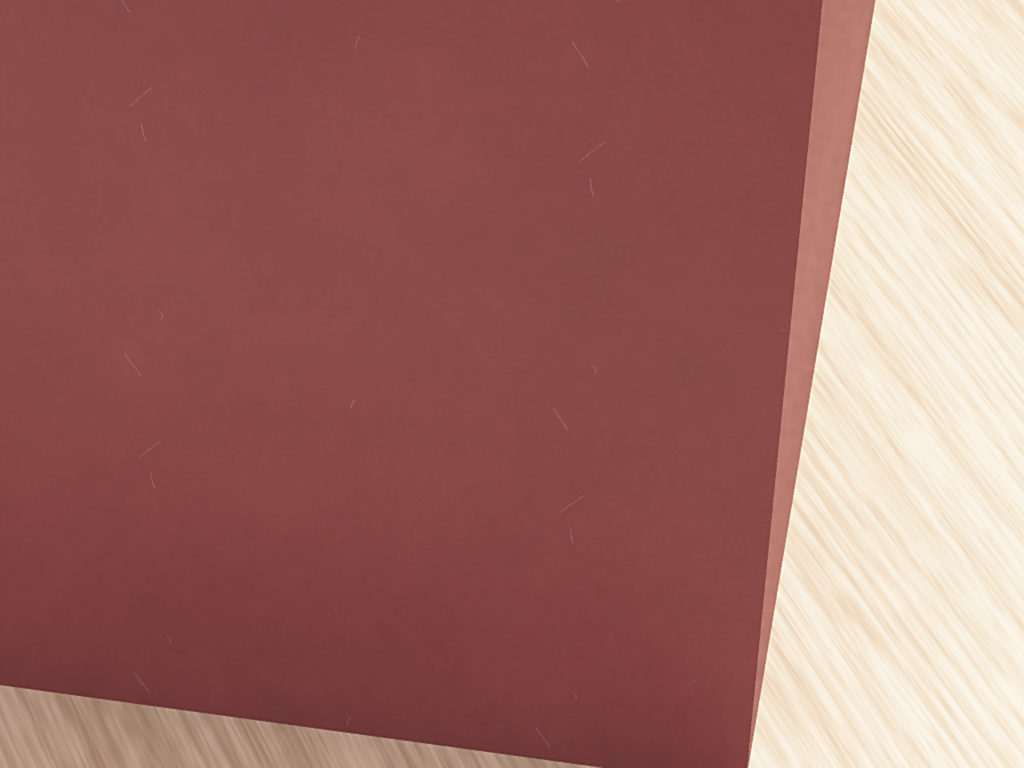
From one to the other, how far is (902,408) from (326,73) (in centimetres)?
19.4

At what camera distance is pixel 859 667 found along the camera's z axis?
0.704 meters

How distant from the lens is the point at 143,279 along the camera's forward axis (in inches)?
24.94

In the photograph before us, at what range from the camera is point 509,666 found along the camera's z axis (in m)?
0.672

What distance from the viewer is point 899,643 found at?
709mm

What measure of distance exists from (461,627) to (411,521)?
0.023m

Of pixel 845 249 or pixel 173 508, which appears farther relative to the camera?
pixel 845 249

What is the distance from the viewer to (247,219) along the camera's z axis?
0.623 meters

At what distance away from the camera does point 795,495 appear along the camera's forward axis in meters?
0.740

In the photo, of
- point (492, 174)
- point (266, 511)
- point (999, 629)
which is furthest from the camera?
point (999, 629)

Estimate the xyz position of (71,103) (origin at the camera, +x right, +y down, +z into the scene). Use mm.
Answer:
(-67, -43, 615)

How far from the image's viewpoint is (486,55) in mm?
597

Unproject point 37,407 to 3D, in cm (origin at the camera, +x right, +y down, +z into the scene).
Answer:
(-7.7, 0.4, 65.3)

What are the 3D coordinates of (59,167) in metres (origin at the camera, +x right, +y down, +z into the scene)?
(-0.070, -0.033, 0.622)

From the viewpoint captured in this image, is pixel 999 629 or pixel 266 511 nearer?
pixel 266 511

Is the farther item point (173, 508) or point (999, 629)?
point (999, 629)

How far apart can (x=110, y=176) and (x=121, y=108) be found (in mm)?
13

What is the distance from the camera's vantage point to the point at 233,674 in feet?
2.240

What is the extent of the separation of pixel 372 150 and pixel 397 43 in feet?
0.066

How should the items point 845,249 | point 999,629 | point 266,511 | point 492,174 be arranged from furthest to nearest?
point 845,249
point 999,629
point 266,511
point 492,174

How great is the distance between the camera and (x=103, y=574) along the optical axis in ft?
2.209

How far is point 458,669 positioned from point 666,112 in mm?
120

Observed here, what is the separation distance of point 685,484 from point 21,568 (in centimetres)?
11.6
